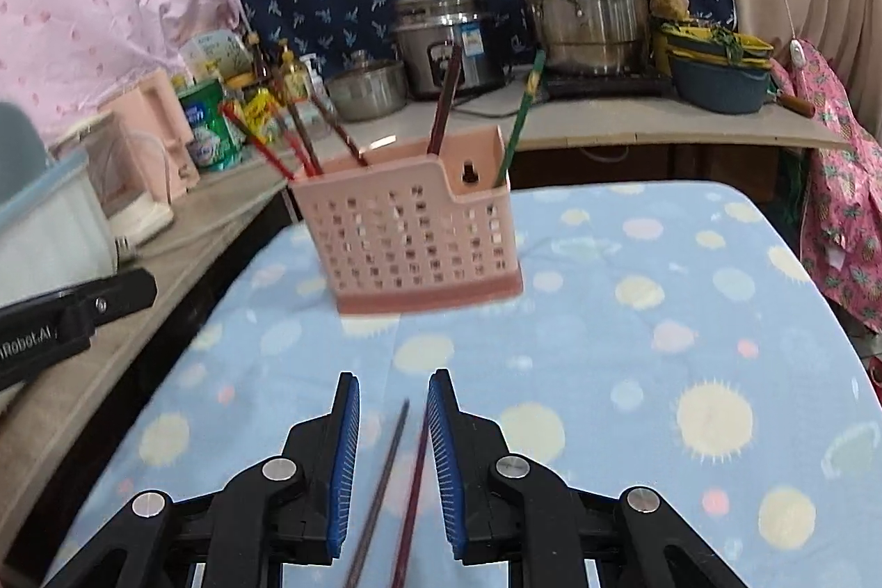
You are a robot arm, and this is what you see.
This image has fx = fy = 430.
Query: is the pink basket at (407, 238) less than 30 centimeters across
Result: yes
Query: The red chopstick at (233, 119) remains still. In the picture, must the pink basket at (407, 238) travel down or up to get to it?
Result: up
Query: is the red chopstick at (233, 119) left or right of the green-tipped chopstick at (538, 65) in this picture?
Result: left
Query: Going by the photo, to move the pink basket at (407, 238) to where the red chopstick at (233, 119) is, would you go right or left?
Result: left
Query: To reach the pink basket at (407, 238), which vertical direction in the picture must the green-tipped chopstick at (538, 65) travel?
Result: down
